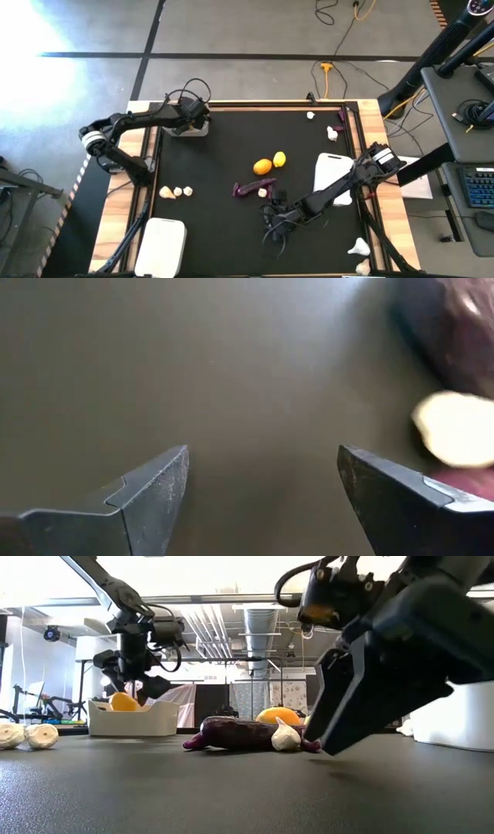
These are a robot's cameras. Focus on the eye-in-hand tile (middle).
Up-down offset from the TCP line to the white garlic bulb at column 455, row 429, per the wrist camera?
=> Up 12 millimeters.
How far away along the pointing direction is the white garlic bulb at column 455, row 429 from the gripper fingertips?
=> 7 millimeters.
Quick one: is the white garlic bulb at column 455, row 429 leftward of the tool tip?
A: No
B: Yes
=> A: No
